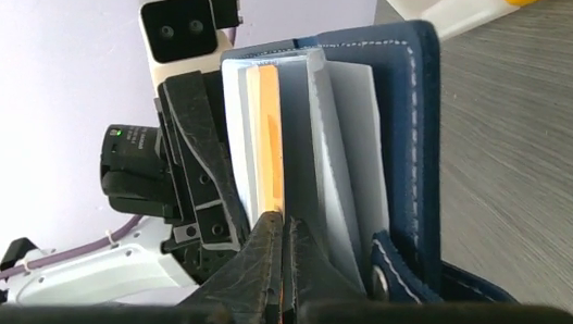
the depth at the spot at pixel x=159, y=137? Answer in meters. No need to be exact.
That's 0.34 m.
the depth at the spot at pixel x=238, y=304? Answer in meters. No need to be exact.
That's 0.08 m.
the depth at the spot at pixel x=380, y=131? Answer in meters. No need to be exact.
That's 0.12 m.
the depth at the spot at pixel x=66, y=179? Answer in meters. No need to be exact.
That's 0.77 m.
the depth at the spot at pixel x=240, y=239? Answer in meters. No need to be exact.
That's 0.20 m.
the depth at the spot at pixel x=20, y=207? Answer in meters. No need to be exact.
That's 0.78 m.
